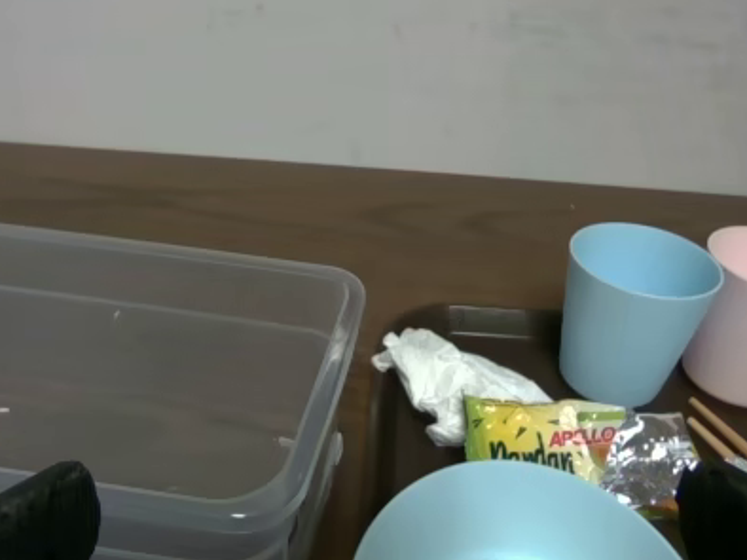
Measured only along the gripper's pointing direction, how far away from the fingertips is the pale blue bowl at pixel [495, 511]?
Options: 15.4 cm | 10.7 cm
10.7 cm
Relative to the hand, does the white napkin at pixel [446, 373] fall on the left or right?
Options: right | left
right
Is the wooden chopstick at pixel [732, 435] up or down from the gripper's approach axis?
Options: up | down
down
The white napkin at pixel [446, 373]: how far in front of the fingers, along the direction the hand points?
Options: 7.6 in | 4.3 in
7.6 in
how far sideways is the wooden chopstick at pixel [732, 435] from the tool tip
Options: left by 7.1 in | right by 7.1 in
right by 7.1 in
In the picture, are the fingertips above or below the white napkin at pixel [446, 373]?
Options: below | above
below
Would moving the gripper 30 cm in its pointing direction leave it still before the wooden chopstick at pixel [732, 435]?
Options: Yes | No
No
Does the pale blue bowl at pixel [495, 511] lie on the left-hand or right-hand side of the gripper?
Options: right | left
right
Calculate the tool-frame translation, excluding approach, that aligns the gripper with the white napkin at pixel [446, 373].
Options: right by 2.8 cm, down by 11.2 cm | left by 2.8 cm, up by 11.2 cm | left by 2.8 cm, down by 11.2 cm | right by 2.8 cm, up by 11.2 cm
right by 2.8 cm, down by 11.2 cm
